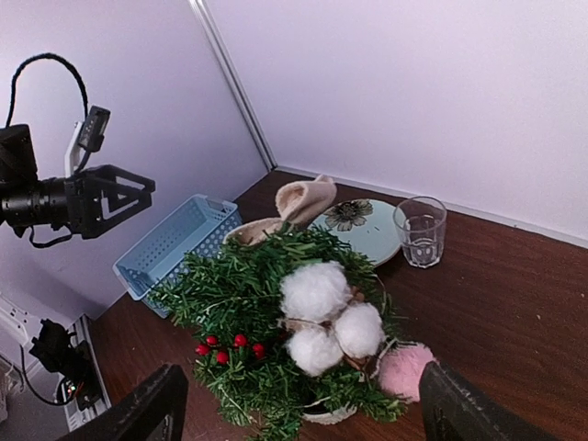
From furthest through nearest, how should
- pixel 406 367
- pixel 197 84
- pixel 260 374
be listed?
pixel 197 84
pixel 406 367
pixel 260 374

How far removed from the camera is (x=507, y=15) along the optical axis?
0.291 metres

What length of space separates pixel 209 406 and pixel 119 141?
62.3cm

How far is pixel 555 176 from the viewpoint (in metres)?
0.375

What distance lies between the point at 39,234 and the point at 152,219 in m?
0.313

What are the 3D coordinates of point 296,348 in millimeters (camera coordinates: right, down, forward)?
(-1, 86, 194)

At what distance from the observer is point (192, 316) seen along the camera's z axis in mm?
204

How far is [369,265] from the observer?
0.764 ft

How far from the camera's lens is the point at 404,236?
445 mm

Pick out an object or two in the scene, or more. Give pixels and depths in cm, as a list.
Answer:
- pink pom-pom (405, 369): 22.0 cm

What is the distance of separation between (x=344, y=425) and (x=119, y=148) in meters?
0.744

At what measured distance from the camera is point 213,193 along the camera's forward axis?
35.04 inches

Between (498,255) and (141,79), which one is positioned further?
(141,79)

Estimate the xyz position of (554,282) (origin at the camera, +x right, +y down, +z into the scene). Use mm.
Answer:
(382, 95, 349)

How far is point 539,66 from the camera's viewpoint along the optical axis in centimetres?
30.2

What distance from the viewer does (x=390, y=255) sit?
0.489 metres

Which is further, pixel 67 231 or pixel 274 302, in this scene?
pixel 67 231

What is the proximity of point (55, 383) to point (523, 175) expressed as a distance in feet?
3.475
